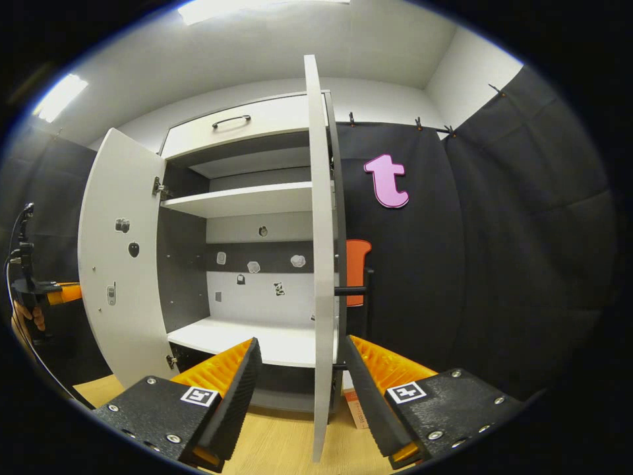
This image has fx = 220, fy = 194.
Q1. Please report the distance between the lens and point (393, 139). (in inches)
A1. ~37.1 inches

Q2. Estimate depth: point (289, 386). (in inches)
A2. ~18.1 inches

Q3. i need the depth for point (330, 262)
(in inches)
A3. ~6.1 inches

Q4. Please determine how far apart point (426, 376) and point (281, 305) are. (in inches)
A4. ~25.9 inches

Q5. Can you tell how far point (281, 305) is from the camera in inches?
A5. ~26.7 inches

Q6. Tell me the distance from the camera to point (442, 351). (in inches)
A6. ~27.8 inches

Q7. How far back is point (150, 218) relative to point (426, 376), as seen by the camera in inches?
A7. ~14.4 inches

